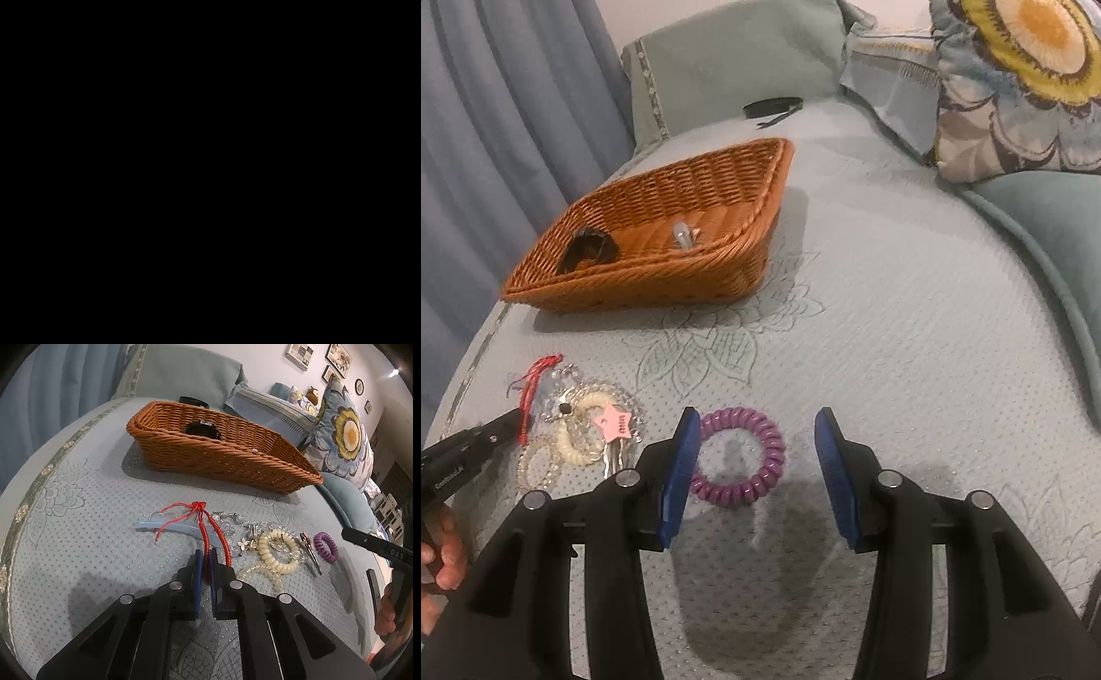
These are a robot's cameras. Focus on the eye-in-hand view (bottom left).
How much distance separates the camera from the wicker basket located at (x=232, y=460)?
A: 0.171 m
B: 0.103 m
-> A
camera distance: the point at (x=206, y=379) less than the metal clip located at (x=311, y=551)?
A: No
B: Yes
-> A
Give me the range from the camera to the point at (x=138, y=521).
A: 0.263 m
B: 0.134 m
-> B
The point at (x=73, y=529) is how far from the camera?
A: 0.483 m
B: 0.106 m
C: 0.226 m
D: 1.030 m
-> B
